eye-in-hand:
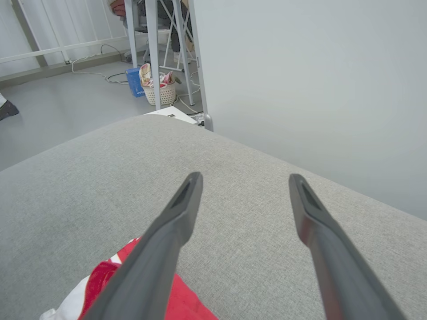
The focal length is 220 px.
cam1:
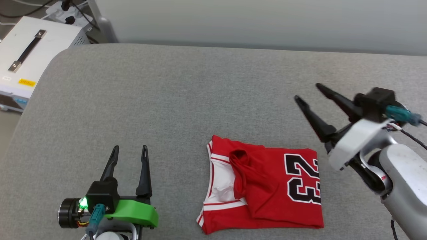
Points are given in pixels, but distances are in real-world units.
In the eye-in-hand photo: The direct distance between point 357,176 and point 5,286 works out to 0.674 meters.
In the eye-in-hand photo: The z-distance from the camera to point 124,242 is 0.304 meters.
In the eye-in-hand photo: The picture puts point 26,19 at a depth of 2.142 meters.
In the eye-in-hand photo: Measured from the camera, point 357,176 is 0.515 meters away.
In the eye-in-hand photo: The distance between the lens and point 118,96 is 1.969 meters.
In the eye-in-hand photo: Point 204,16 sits 0.668 meters from the camera.
